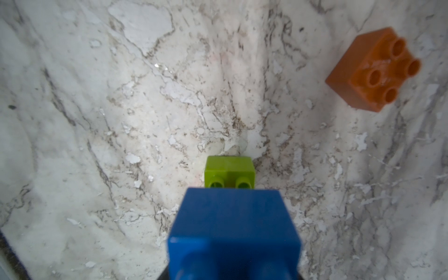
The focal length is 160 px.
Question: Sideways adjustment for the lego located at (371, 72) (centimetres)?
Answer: right: 7.7

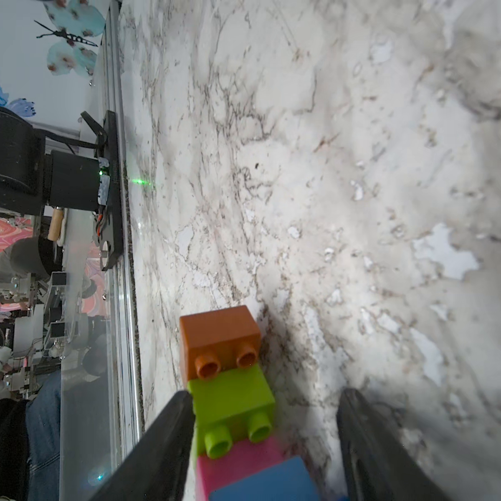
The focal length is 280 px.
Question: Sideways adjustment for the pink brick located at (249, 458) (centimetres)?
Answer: left: 0.4

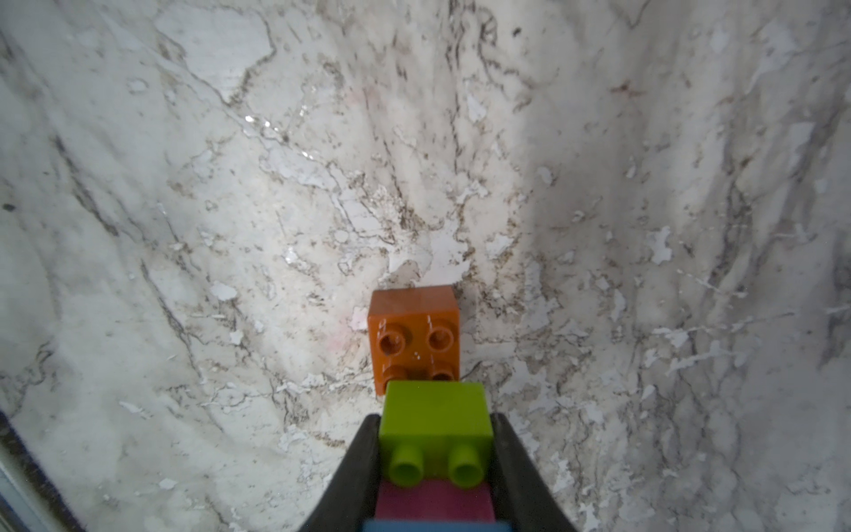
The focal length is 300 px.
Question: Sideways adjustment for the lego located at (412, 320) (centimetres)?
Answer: left: 0.6

